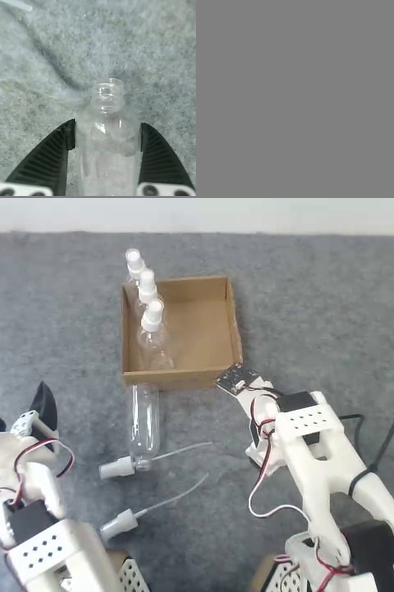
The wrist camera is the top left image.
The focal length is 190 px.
The range offset of pixel (123, 116) beyond pixel (47, 172) is 43 millimetres.
The range offset of pixel (83, 156) beyond pixel (96, 41) is 24 millimetres.
Pixel (84, 153) appears at a camera distance of 142 millimetres.
The z-distance from the camera to pixel (108, 70) is 127 millimetres.
In this image, the depth of pixel (38, 109) is roughly 142 millimetres.
